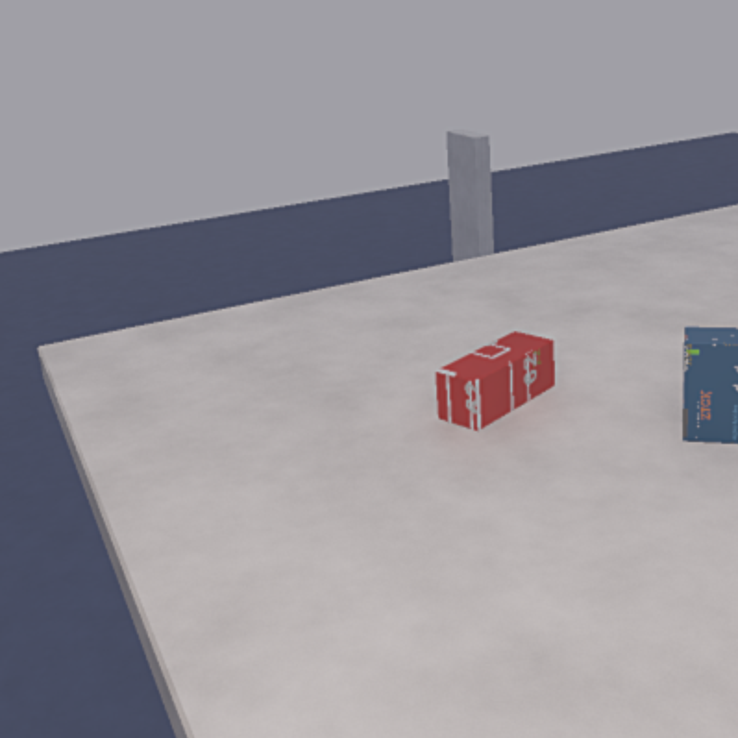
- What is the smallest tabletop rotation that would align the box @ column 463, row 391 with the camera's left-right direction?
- ~46 degrees
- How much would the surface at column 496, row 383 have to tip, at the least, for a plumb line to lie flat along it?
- ~1 degree
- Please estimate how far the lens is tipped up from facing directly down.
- ~68 degrees
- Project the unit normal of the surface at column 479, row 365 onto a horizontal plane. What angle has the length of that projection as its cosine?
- ~89 degrees
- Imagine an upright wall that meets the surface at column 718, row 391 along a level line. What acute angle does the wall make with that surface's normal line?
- ~90 degrees
